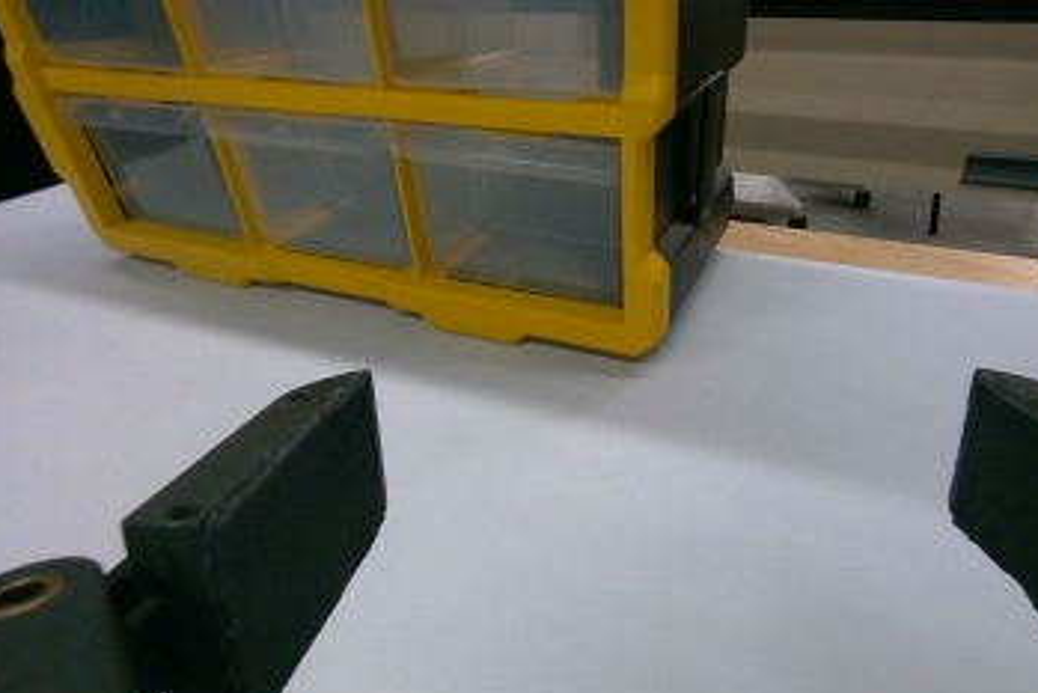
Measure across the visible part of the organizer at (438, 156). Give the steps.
True span ≈ 41.1 cm
Edges: (66, 178), (730, 178)
Span in pixels = 730 − 66 = 664 px
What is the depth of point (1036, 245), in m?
1.82
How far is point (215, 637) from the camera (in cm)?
6.1
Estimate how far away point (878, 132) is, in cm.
131.0
